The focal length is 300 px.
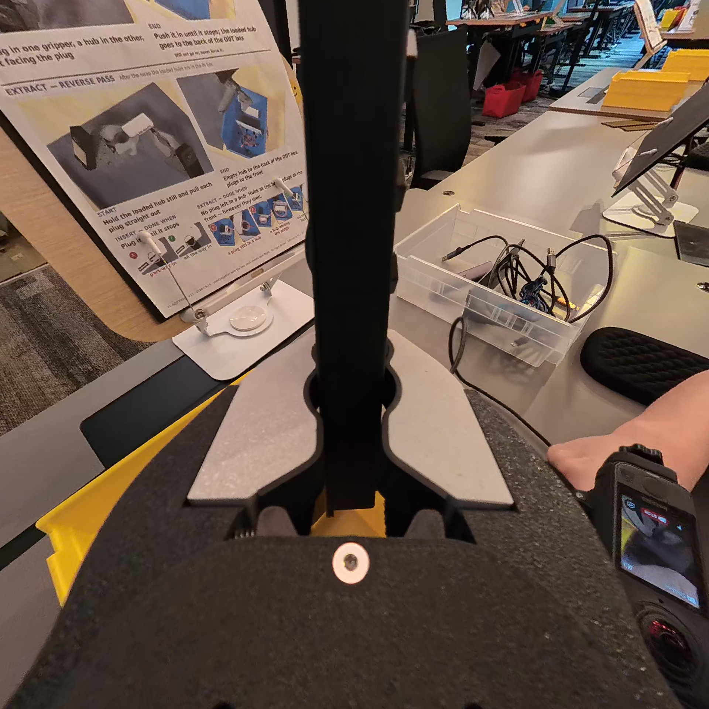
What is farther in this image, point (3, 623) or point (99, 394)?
point (99, 394)

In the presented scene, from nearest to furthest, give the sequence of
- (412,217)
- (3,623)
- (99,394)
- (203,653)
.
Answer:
(203,653)
(3,623)
(99,394)
(412,217)

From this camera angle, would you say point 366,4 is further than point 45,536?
No

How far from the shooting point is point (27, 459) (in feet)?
1.244

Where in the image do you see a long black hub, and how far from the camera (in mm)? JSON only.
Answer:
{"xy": [350, 192], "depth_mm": 64}

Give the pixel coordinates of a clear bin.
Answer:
(433, 284)

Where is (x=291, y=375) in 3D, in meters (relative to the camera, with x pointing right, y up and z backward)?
(-0.021, -0.007, -0.098)

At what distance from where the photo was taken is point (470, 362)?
0.463 metres

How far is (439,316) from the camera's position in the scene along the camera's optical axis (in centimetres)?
52.4

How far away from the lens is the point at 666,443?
0.264 m

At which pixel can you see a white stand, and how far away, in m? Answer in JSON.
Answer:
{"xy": [237, 338], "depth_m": 0.501}

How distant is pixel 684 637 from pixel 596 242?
79.8 cm

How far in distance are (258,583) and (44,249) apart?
1.159ft

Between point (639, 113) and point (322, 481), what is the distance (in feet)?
6.988

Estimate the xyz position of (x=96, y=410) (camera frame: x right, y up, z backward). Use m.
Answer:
(-0.366, -0.079, -0.422)

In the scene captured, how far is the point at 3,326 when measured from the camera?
63.92 inches

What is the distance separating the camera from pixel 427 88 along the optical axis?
1164 millimetres

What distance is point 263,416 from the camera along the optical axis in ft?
0.271

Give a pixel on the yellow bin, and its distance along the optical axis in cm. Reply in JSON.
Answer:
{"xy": [76, 518], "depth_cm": 25.8}

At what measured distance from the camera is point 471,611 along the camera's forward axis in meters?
0.044

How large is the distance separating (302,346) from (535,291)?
0.483 meters
